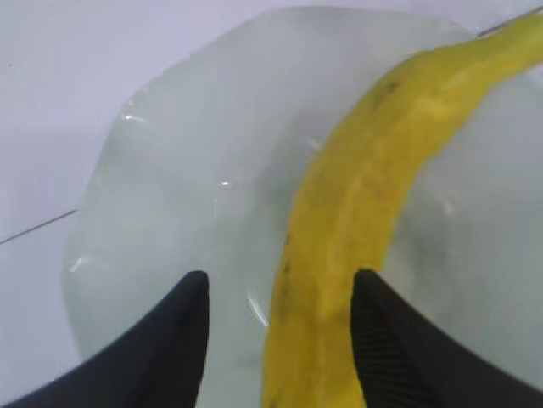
estimated depth of the surface at (98, 221) (centimetres): 22.0
camera depth of the surface at (193, 307) (centimetres): 9.9
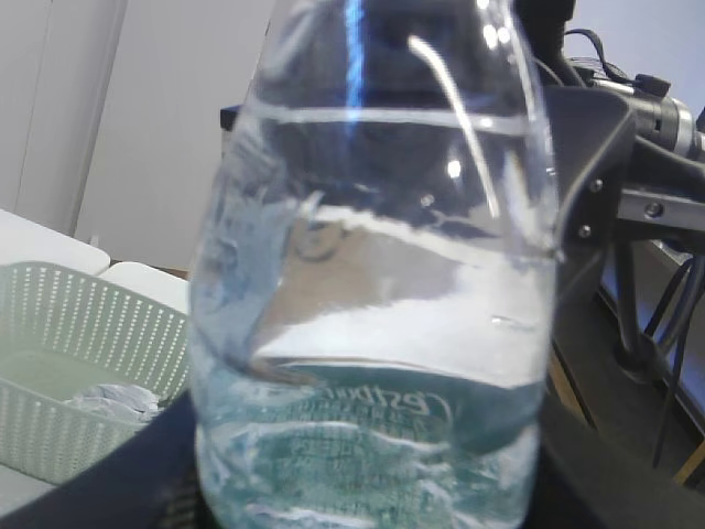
estimated depth of the surface at (101, 395) (centimetres): 45.9
camera depth of the surface at (7, 34) (centimetres): 124.9
